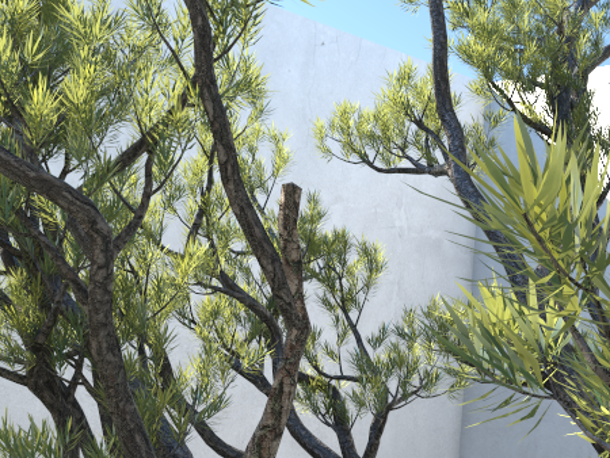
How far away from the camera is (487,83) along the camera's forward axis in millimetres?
2289

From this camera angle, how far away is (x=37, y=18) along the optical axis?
4.97 ft

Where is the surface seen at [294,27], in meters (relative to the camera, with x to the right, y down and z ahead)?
(-0.04, -0.84, 5.22)

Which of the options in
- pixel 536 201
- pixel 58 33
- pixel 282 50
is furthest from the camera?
pixel 282 50

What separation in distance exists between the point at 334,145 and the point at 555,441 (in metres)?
1.72

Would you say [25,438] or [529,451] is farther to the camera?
[529,451]

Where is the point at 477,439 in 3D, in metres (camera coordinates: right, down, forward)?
(0.86, 1.04, 5.87)

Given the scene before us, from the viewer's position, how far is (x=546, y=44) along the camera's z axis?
2101 mm

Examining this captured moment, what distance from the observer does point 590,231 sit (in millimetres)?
264

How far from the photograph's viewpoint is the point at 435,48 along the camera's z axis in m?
2.03

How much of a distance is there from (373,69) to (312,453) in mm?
3850

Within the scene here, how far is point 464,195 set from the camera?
198 centimetres

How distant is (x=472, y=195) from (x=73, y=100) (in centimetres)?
106

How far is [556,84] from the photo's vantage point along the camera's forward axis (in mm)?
2240

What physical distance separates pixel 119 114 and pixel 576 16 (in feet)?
3.50

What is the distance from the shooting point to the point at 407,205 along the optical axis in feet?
18.7

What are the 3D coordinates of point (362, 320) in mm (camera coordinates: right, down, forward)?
(263, 417, 5466)

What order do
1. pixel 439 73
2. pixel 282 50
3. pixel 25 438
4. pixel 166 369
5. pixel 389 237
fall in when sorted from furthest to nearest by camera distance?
pixel 389 237 → pixel 282 50 → pixel 439 73 → pixel 166 369 → pixel 25 438

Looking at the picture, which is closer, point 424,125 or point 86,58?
point 86,58

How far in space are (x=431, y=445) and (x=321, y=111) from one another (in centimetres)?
172

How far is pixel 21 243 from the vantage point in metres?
1.37

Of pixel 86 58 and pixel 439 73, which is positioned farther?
pixel 439 73

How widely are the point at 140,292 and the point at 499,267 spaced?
458 centimetres
